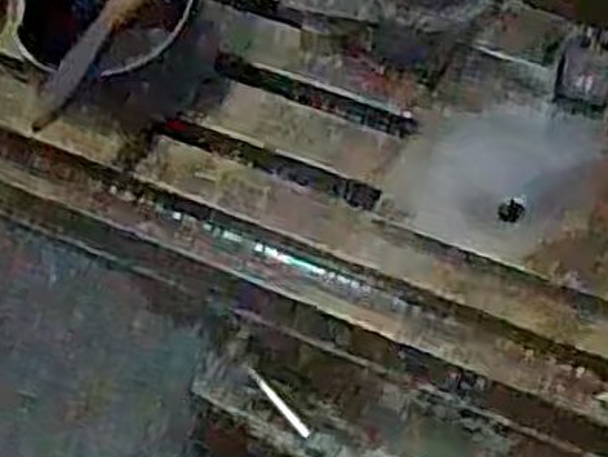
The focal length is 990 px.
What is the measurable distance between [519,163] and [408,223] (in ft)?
0.212

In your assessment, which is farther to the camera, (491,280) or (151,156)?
(151,156)

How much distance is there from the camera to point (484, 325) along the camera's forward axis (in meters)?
0.478

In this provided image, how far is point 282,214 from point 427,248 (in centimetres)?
8.4

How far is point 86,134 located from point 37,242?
0.087m

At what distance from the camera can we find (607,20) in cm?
48.9

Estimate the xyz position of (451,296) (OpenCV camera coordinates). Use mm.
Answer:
(72, 33, 481)

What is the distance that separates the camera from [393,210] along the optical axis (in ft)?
1.647

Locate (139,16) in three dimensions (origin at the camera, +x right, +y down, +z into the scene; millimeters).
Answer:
(-89, -115, 542)

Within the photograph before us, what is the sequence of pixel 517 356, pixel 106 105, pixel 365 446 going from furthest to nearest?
pixel 365 446 → pixel 106 105 → pixel 517 356

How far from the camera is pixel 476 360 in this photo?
0.478 metres

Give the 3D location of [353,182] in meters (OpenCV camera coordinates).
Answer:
(0.026, -0.024, 0.521)

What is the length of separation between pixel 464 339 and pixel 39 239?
259 mm

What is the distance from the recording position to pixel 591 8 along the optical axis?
1.621ft

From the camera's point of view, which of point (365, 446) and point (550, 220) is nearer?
point (550, 220)

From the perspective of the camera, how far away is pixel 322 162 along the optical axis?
1.743ft

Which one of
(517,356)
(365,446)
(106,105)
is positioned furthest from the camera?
(365,446)

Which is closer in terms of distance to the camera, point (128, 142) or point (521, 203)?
point (521, 203)

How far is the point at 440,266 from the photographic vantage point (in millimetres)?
483

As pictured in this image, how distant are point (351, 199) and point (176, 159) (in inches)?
3.98

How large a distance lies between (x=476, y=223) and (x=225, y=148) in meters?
0.148

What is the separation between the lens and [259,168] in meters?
0.539

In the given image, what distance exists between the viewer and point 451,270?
482 mm
